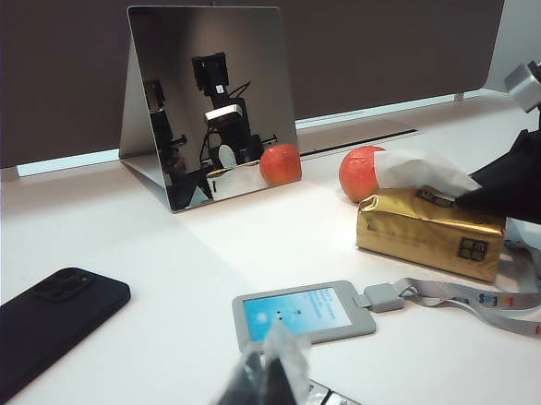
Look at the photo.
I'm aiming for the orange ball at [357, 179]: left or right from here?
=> right
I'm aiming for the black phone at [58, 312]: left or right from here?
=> left
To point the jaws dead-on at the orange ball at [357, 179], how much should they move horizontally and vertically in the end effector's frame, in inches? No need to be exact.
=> right 3, down 6
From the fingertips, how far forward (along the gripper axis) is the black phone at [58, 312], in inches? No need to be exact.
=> 7
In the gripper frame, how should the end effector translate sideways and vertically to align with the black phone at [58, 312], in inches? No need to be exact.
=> left 7, down 6
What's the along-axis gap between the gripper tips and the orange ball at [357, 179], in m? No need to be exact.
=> 0.40
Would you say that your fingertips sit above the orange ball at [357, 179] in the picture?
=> no
